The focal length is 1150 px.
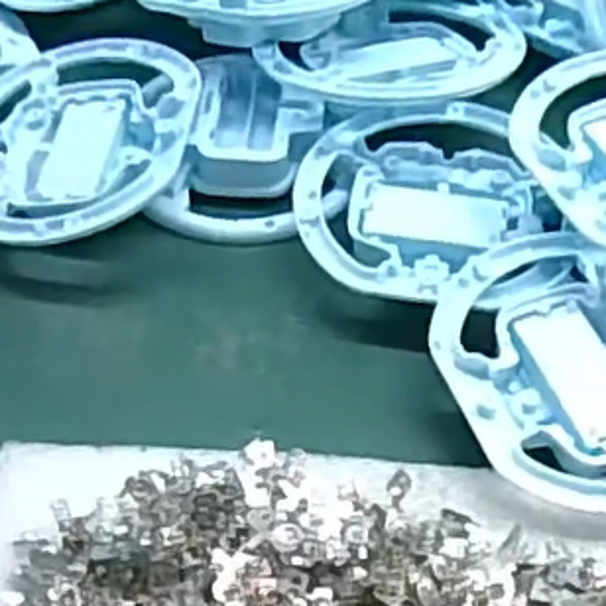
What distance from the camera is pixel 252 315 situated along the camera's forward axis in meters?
0.414

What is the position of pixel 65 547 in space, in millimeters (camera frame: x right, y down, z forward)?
(-68, 71, 326)

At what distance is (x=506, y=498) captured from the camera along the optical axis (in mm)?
358

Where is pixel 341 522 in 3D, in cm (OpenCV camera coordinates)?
(1.1, 6.6, 33.8)

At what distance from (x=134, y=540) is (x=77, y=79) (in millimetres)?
222

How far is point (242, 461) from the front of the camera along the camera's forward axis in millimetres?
356

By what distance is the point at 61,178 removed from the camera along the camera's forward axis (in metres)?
0.442

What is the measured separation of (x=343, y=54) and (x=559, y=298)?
0.148 metres

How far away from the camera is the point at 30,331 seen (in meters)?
0.414

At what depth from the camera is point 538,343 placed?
386 millimetres

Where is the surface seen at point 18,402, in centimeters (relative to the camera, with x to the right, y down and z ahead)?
(-9.7, 3.4, 39.2)

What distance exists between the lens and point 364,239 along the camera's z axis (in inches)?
16.61

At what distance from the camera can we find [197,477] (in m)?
0.348

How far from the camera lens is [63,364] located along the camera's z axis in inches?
15.84
